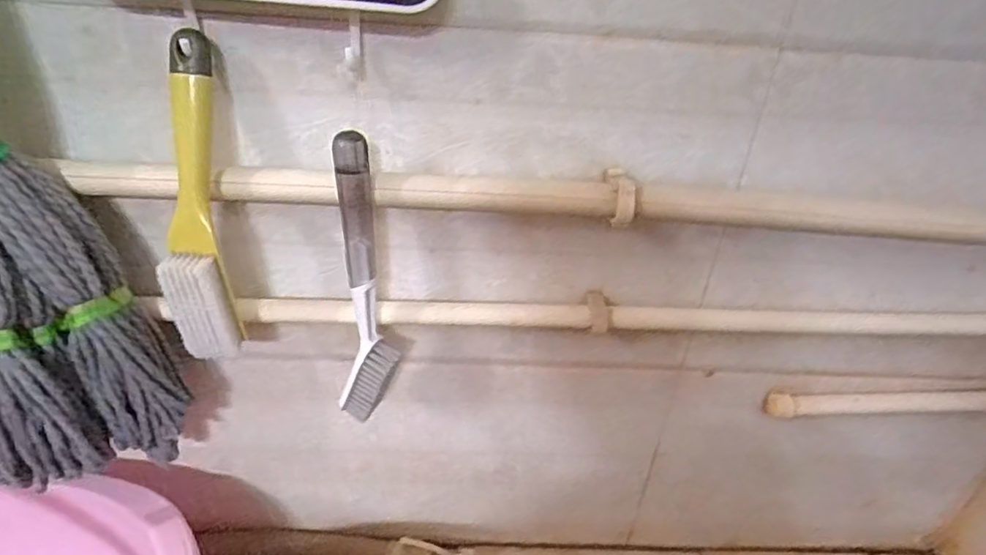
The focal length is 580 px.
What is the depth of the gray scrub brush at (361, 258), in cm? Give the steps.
Edges: (356, 130), (367, 419)
True span across the line of sight ≈ 21.9 cm
Span in the image = √((367 - 356)² + (419 - 130)²) = 289 px
Distance from the camera = focal length · true span / span in the image = 580 · 21.9 / 289 = 44.0 cm
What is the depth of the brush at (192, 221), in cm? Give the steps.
Edges: (173, 33), (211, 358)
True span across the line of sight ≈ 22.7 cm
Span in the image = √((211 - 173)² + (358 - 33)²) = 327 px
Distance from the camera = focal length · true span / span in the image = 580 · 22.7 / 327 = 40.3 cm
